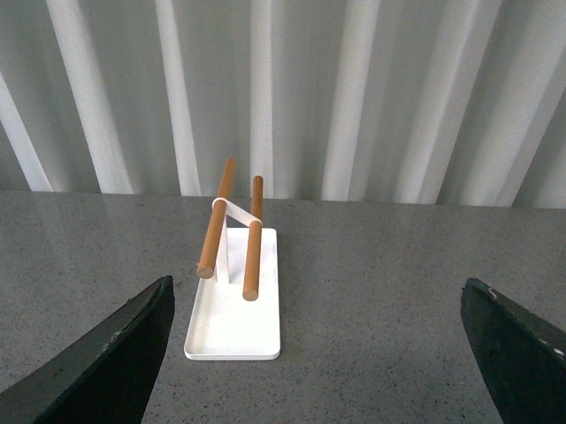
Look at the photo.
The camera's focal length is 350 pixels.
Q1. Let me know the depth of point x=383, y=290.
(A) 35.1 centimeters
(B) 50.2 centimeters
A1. (B) 50.2 centimeters

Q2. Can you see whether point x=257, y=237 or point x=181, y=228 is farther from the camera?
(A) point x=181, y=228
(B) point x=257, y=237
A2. (A) point x=181, y=228

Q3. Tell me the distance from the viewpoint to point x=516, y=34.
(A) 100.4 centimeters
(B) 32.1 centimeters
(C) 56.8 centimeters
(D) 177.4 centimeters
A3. (C) 56.8 centimeters

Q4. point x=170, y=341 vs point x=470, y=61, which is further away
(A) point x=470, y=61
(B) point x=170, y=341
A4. (A) point x=470, y=61

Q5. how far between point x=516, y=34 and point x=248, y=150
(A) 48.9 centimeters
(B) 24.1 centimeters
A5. (A) 48.9 centimeters

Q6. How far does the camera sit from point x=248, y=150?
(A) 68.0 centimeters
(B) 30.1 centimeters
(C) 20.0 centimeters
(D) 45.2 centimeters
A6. (A) 68.0 centimeters

